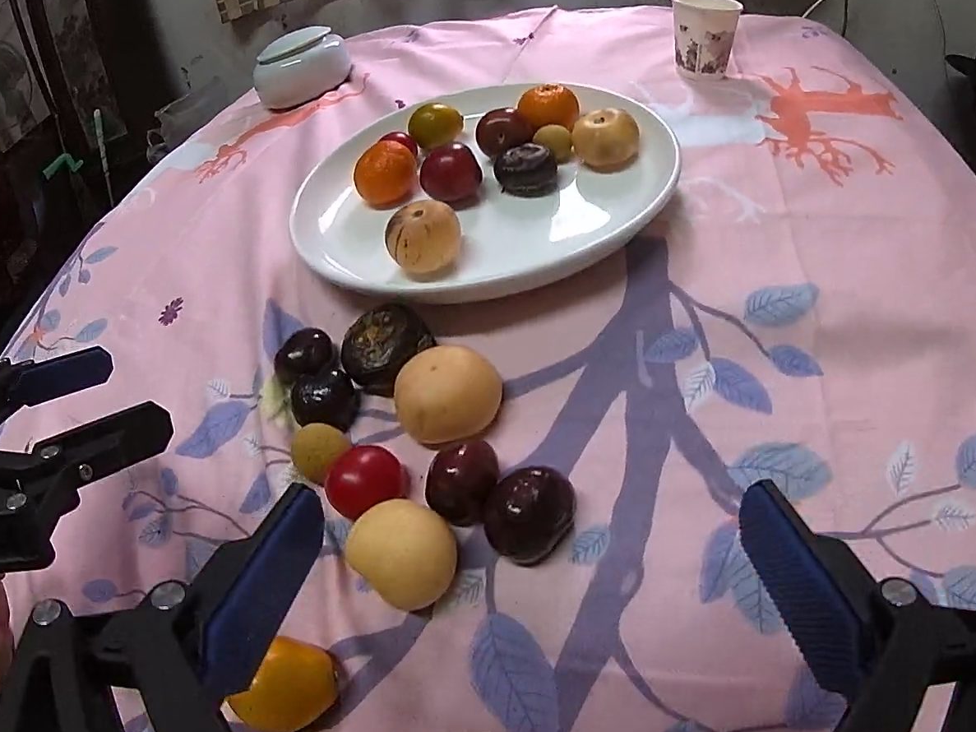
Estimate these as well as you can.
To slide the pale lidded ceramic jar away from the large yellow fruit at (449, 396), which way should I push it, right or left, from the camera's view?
left
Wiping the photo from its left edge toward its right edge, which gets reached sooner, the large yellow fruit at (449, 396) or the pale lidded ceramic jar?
the pale lidded ceramic jar
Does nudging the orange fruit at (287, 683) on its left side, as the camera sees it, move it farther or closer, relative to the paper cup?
closer
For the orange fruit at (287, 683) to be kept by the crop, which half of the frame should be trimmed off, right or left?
right
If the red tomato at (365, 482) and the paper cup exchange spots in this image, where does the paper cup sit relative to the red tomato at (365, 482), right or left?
left
